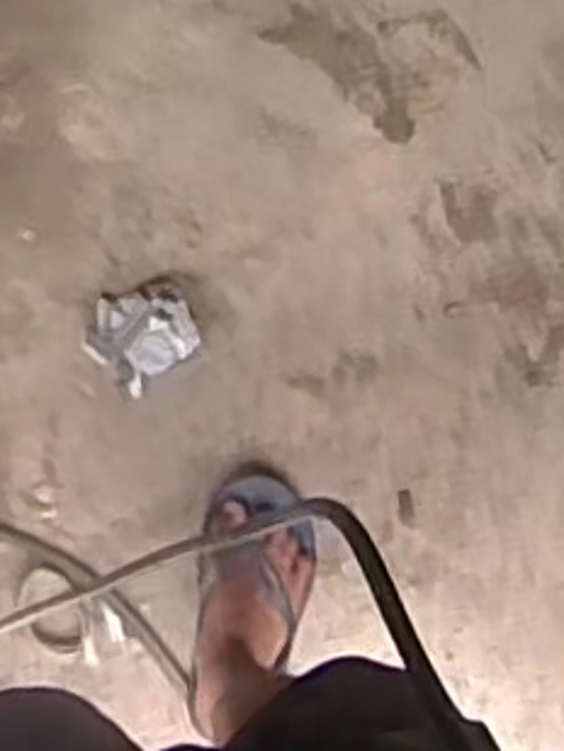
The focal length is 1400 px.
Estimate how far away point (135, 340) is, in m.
1.41
